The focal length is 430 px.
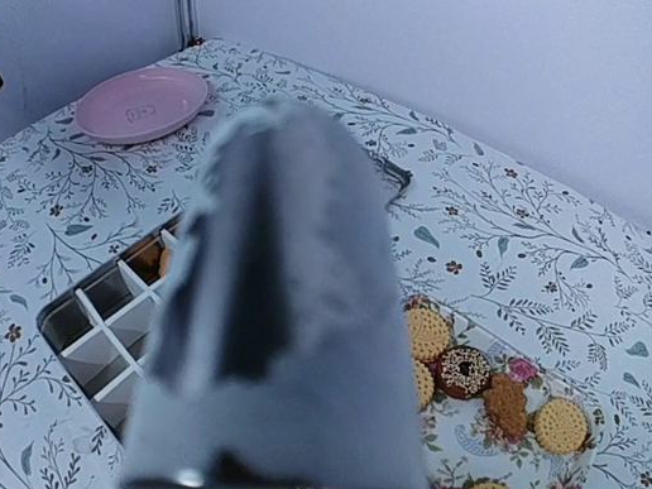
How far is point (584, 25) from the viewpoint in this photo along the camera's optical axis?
0.394 metres

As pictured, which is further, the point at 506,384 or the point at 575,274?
the point at 575,274

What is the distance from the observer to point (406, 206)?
18.23 inches

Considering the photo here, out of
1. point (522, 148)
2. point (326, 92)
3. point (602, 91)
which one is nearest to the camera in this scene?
point (602, 91)

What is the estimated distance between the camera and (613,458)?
0.278 meters

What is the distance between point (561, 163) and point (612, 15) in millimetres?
210

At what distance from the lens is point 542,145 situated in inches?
20.38

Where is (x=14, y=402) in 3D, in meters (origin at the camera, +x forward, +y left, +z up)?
(0.277, 0.256, -0.136)

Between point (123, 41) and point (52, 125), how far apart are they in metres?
0.234

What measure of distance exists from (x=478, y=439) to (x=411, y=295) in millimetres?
143

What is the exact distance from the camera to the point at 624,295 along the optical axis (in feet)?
1.288

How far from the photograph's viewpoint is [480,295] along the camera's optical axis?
38.9 cm

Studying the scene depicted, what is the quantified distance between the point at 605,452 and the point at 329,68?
637 mm

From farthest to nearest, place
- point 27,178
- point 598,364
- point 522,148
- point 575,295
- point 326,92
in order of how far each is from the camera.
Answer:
point 326,92, point 522,148, point 27,178, point 575,295, point 598,364

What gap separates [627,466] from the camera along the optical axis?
27.1 centimetres

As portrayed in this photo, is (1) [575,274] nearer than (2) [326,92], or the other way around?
(1) [575,274]

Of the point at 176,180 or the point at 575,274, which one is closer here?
the point at 575,274

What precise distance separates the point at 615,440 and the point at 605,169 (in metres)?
0.346

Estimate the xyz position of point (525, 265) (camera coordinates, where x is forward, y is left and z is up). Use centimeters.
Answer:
(41.5, -20.6, -2.4)

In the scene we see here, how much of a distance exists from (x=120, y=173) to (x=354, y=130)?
0.997ft

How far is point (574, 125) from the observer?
47.5 cm

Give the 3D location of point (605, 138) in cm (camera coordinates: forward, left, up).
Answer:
(45.6, -35.7, 12.9)

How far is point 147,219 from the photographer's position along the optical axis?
42.7 centimetres
